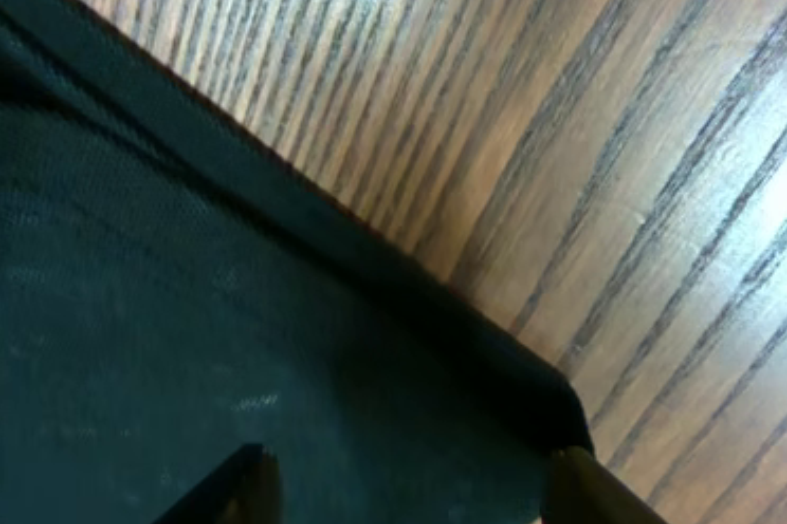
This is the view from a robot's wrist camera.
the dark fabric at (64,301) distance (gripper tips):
0.07 m
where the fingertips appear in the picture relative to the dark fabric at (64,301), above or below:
below
